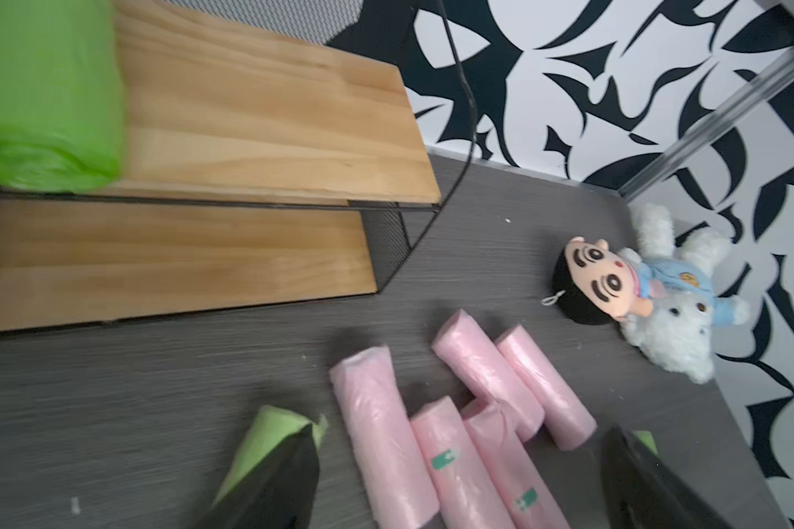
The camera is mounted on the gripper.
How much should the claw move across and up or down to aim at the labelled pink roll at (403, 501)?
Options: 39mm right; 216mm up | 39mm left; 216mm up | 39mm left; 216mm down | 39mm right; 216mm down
39mm left; 216mm down
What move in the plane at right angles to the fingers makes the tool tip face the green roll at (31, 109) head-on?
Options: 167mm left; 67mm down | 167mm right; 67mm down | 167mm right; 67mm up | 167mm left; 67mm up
167mm left; 67mm up
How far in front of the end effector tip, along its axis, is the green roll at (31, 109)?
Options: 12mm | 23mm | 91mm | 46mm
91mm
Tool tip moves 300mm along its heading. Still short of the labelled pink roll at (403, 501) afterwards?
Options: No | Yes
No
